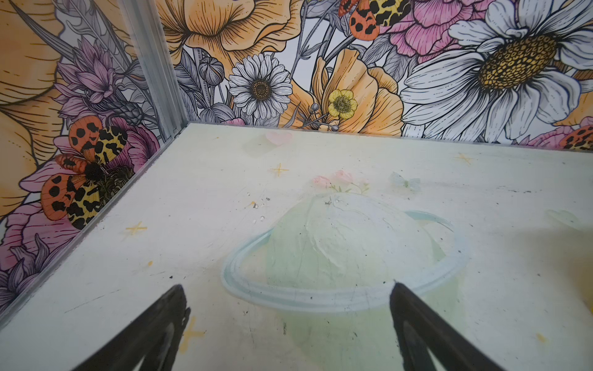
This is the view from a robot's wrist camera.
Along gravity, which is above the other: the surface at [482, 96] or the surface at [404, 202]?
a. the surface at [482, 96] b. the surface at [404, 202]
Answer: a.
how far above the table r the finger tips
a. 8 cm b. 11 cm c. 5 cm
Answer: b.
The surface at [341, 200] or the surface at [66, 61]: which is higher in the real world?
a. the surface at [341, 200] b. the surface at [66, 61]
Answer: b.
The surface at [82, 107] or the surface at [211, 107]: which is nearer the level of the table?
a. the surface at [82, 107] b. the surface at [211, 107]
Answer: b.
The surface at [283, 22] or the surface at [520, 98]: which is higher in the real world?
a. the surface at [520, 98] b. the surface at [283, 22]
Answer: b.
